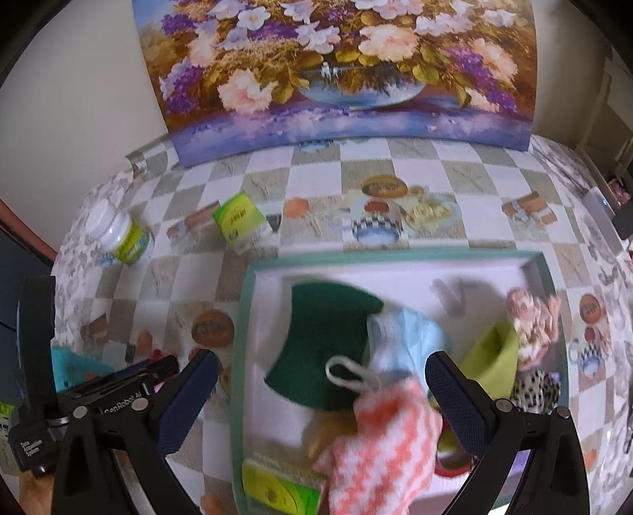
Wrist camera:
<question>the camera and pixel <420, 126> less than 40 cm apart? True or false?</question>
<answer>True.</answer>
<question>How far does the camera sit from pixel <384, 278>? Measure in centimetres.</question>
<answer>22.0 cm.</answer>
<question>Depth to pixel <438, 300>, please. Measure in centimetres.</question>
<answer>20.2 cm.</answer>
<question>Find the real distance, not the image one, between pixel <438, 300> and pixel <393, 277>. Measure in centimetres.</question>
<answer>4.7 cm.</answer>
